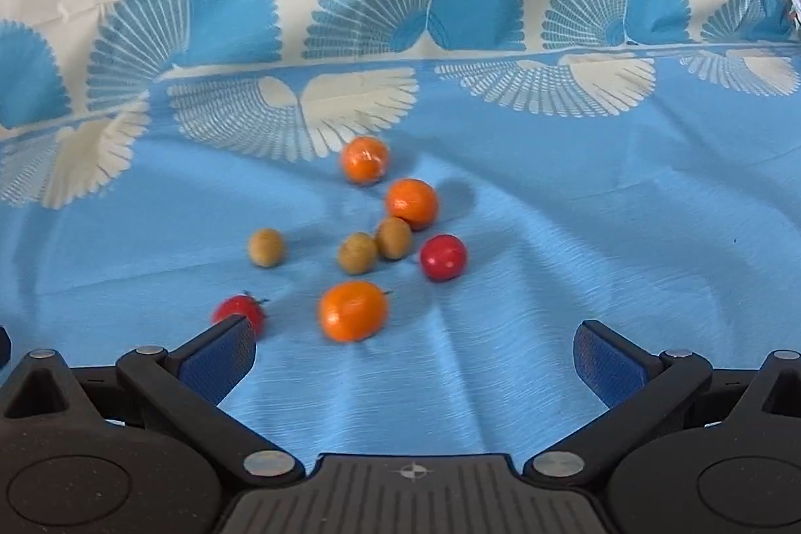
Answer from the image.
- Tell me the width of the orange fruit at (352, 309) in the real world.
[A] 0.016 metres
[B] 0.039 metres
[C] 0.060 metres
[D] 0.025 metres
- [B]
- Which one is more in the foreground, the orange fruit at (352, 309) or the yellow-green fruit at (264, 244)?
[A] the yellow-green fruit
[B] the orange fruit
- [B]
- What is the Euclidean distance between the yellow-green fruit at (264, 244) and the orange fruit at (352, 309)?
[A] 0.032 metres
[B] 0.091 metres
[C] 0.054 metres
- [B]
